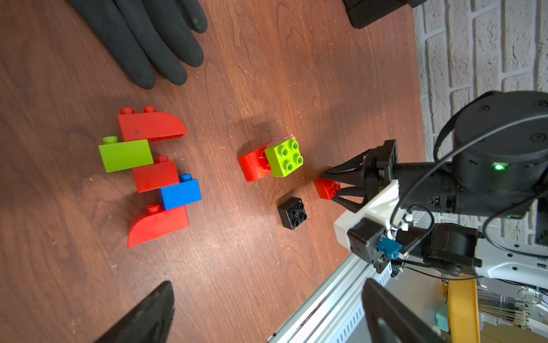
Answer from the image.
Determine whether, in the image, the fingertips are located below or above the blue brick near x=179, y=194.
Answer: below
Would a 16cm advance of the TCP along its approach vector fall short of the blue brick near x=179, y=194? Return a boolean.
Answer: false
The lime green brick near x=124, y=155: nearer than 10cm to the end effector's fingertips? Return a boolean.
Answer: false
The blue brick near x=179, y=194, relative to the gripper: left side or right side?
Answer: left
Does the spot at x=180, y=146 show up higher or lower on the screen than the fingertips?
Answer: higher
